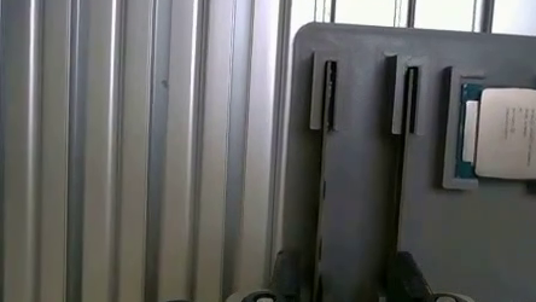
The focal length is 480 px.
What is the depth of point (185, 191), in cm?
23.9
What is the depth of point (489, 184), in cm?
23.5
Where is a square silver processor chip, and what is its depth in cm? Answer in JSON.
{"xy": [517, 117], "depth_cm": 21.9}
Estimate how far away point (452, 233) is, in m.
0.236
